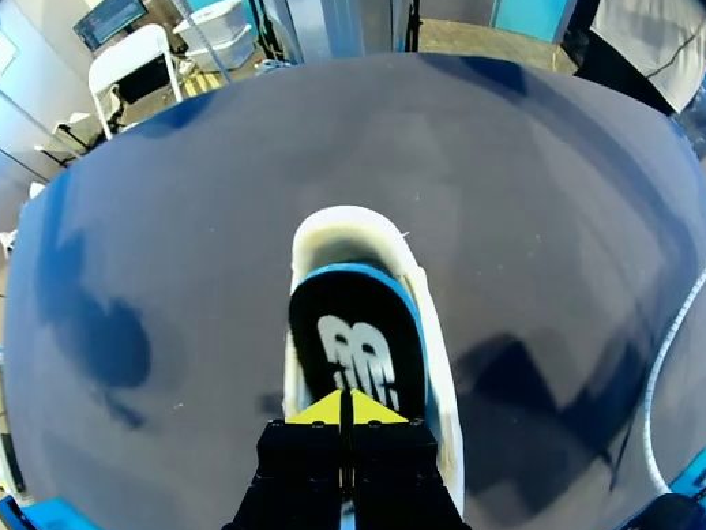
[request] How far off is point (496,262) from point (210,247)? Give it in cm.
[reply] ~25.4 cm
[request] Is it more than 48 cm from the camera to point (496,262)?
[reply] No
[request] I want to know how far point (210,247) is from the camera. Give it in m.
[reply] ~0.246 m
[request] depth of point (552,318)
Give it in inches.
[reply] ~7.9 in
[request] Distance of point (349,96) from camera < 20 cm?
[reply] No
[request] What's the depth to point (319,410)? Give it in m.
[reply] ~0.085 m
